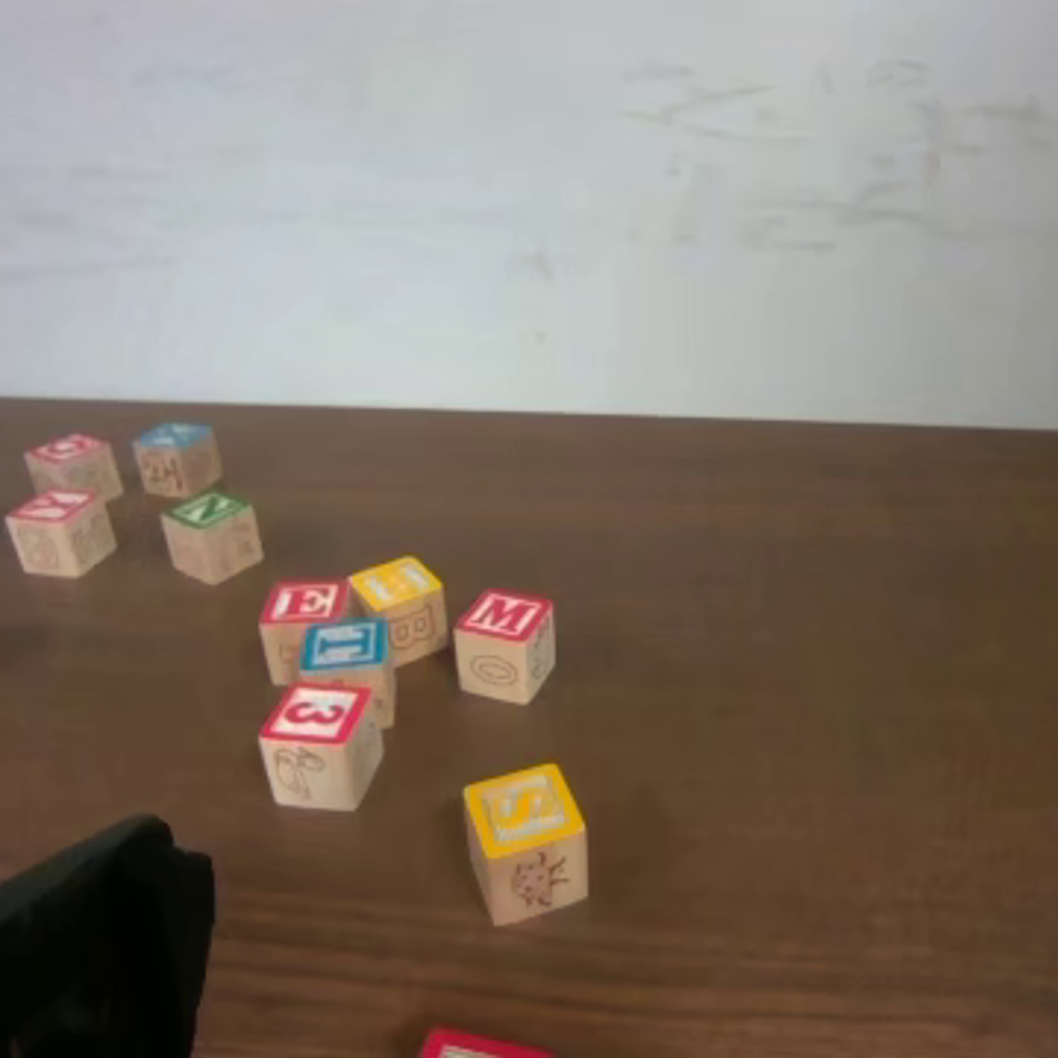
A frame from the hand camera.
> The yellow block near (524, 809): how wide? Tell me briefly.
0.030 meters, roughly.
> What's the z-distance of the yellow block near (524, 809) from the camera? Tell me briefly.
Looks like 0.287 meters.
